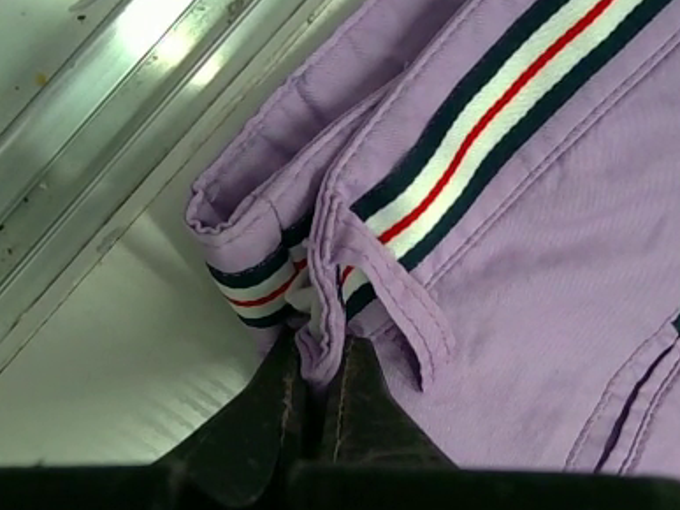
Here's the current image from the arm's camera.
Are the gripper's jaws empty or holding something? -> Holding something
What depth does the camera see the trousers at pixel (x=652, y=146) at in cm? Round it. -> 17 cm.
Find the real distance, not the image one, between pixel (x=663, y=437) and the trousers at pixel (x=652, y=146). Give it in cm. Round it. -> 9 cm.
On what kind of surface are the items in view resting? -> They are resting on a pale, smooth surface beside a shiny metallic rail.
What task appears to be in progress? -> Handling a garment
